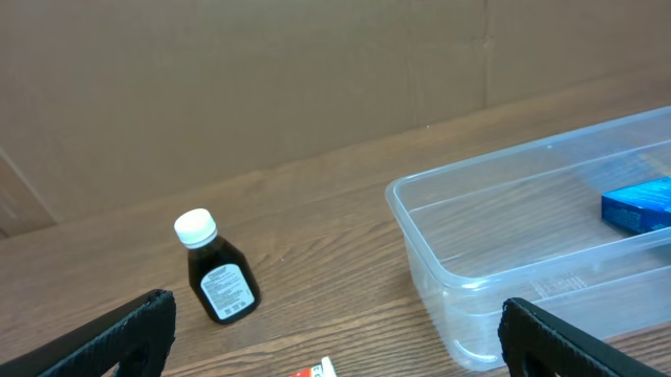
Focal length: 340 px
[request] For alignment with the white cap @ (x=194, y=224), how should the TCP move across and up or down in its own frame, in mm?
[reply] left: 116mm, then down: 75mm
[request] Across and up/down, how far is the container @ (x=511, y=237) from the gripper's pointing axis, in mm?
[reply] right: 173mm, then down: 118mm
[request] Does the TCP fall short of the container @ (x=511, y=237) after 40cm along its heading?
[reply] no
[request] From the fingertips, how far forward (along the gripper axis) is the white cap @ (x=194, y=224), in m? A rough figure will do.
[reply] about 0.16m
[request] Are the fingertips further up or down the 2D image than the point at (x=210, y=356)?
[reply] up
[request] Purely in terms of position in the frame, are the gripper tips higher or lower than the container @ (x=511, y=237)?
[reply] lower
